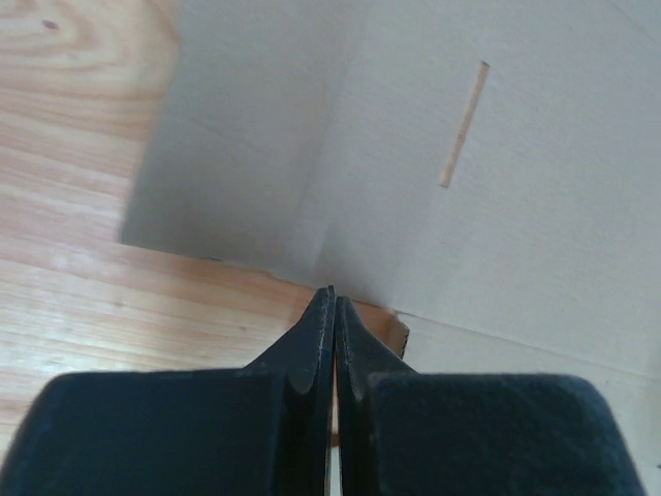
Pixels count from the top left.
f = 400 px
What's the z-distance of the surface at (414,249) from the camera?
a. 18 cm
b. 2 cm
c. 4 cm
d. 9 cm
a.

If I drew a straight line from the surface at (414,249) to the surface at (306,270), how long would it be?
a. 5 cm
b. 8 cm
a.

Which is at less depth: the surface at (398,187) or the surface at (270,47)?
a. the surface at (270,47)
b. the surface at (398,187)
a.

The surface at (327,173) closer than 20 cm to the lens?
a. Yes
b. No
a.

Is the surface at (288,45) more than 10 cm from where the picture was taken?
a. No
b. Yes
b.

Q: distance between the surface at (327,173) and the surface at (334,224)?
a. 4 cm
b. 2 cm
b.

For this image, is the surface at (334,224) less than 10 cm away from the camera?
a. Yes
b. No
b.

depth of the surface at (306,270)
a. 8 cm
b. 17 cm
b.

